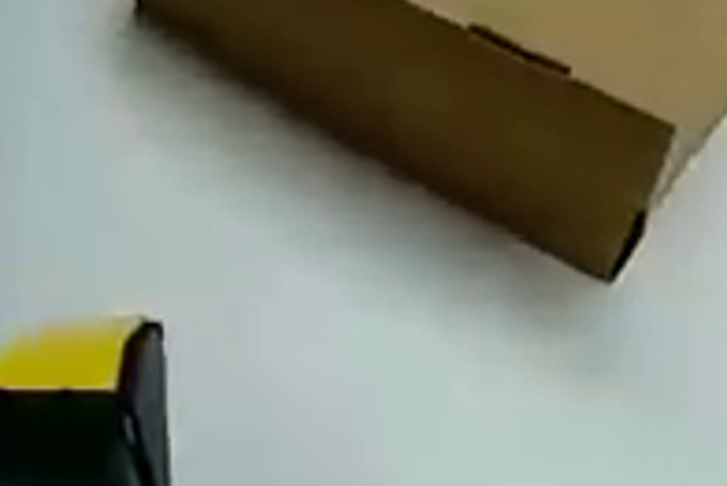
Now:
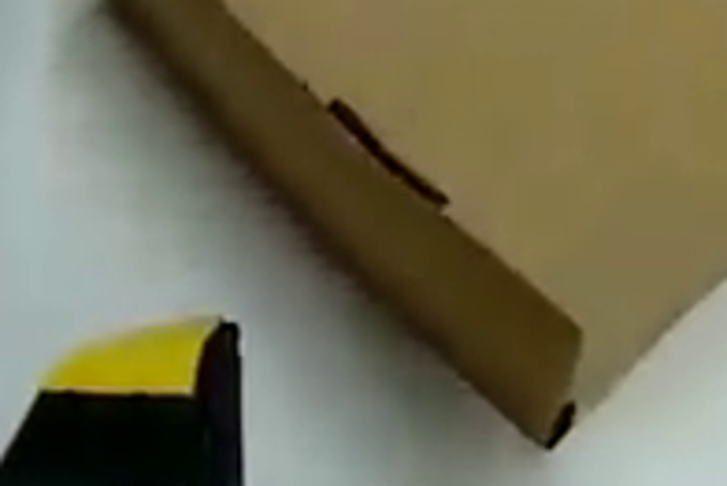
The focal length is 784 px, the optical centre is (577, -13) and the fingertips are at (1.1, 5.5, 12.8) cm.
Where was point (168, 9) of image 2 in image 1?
out of view
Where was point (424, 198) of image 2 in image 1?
[552, 79]
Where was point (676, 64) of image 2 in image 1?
out of view
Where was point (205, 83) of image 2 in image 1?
[266, 65]
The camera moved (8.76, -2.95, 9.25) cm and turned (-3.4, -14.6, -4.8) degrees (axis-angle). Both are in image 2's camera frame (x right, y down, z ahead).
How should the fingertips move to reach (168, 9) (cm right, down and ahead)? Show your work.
In image 1: out of view, so can't triangulate
Depth by eye ≈ 25.5 cm
Right of the camera ≈ -14.7 cm
Down from the camera ≈ 0.8 cm
Offset = (right, down, depth) − fingertips = (-14.7, 0.8, 25.5) − (1.1, 5.5, 12.8) = (-15.8, -4.7, 12.7) cm
Between the fingers? no
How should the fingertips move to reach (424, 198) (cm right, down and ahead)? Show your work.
In image 1: (552, 79)
Lens distortion: small
Without the rotation = (552, 79) rotated by (3.4, 14.6, 4.8) degrees = (748, 40)
Disparity in x = 748 − 424 = 324 px
Pixels from centre = 748 − 577 = 171 px
Depth = (focal length × move right − pixels from centre × move ahead) ÷ disparity = (784 × 8.76 − 171 × 9.25) ÷ 324 = (6867.84 − 1581.75) ÷ 324 = 5286.09 ÷ 324 = 16.3 cm
Right of the camera ≈ -3.3 cm
Down from the camera ≈ 4.6 cm
Offset = (right, down, depth) − fingertips = (-3.3, 4.6, 16.3) − (1.1, 5.5, 12.8) = (-4.4, -0.9, 3.5) cm
Between the fingers? no
